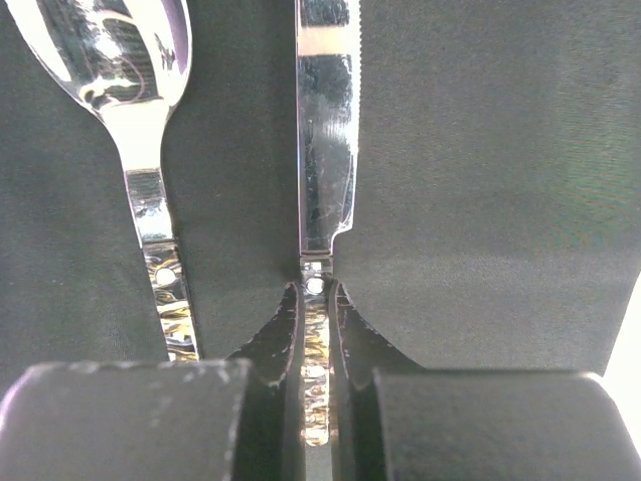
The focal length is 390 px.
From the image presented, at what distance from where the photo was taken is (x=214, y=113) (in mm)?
122

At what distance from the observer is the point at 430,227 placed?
0.154m

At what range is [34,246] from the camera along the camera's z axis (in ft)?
0.426

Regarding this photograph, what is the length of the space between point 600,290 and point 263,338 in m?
0.176

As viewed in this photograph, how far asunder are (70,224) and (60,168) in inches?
0.75

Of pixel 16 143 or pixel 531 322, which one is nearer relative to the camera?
pixel 16 143

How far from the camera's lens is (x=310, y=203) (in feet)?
0.399

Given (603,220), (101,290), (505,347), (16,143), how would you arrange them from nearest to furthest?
(16,143) < (101,290) < (603,220) < (505,347)

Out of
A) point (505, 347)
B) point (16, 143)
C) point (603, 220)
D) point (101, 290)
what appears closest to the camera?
point (16, 143)

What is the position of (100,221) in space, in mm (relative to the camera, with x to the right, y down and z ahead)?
(-74, -6, 130)

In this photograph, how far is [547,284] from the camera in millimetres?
179

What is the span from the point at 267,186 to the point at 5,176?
3.13 inches

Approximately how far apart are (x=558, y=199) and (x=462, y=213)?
42mm

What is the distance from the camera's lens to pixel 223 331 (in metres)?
0.158

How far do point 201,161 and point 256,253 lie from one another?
0.038 m

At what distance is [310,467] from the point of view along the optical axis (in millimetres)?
203

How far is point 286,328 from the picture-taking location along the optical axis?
9.7 centimetres

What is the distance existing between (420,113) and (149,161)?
9.0cm

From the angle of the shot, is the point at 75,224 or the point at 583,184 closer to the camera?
the point at 75,224

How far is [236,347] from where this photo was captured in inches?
6.41

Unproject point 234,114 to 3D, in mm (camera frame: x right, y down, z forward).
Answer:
(-27, -40, 124)

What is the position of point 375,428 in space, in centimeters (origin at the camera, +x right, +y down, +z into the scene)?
(0.5, 1.6, 3.4)

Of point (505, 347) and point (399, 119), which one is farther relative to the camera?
point (505, 347)
